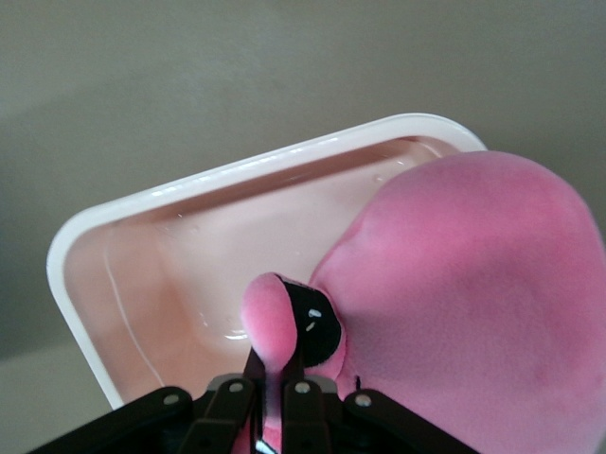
viewer distance to the toy at (473,304): 18 centimeters
lens-to-surface at (104,241) distance: 30 centimeters
distance camera to the surface at (350,339): 18 centimeters
foreground pick, the surface at (404,427) vs the surface at (322,305): The surface at (404,427)
sensor-to-surface at (493,413) distance: 16 centimeters
